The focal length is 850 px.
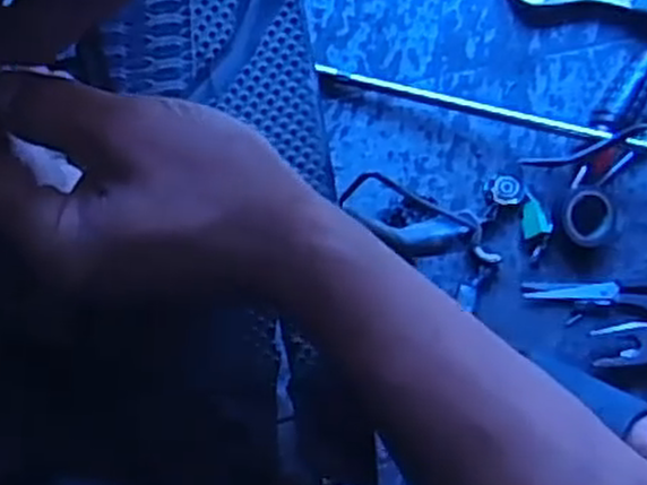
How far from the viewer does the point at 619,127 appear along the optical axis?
2.300 feet

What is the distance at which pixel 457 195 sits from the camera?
0.698 metres

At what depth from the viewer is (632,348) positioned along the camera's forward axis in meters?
0.657

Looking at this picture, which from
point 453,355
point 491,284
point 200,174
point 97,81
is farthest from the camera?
point 491,284

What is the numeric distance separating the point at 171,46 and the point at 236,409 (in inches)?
6.01

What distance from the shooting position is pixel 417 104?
2.344 feet

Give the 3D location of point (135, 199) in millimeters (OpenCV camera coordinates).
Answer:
(-60, -14, 273)

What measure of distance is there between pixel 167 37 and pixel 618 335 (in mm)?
444

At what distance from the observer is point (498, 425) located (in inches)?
11.92

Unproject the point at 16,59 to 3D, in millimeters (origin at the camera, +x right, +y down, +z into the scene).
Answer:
(-107, -64, 299)

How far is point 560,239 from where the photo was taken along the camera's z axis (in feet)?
2.268

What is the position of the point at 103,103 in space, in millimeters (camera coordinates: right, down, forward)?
(-72, -45, 280)

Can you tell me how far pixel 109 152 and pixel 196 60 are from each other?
0.323 feet

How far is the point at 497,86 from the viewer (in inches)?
28.66

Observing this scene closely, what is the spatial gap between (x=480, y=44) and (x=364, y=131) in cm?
12.4

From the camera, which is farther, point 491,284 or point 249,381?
point 491,284

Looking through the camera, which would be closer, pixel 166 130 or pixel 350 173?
pixel 166 130

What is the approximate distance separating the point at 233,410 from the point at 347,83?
42.2 centimetres

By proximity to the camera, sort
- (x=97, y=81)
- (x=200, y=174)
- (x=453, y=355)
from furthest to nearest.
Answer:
(x=97, y=81) > (x=453, y=355) > (x=200, y=174)

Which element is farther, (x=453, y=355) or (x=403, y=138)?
(x=403, y=138)

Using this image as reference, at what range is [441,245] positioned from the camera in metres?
0.615

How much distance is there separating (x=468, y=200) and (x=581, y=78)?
14.5 centimetres

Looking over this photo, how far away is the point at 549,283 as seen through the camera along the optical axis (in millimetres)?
681
